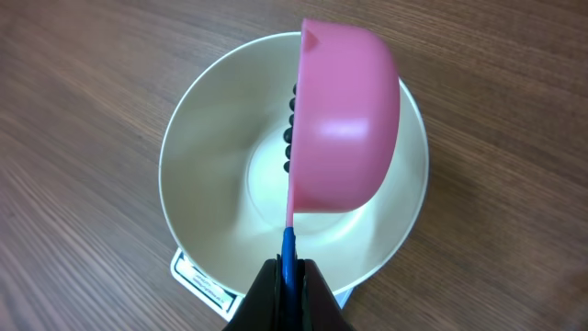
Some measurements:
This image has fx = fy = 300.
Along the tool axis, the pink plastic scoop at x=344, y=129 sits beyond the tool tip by 19 millimeters.
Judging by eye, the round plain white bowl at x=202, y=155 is 231 millimeters from the camera.
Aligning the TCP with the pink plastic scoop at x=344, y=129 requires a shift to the right.
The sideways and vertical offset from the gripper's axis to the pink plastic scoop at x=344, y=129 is 17 millimeters right and 42 millimeters up.
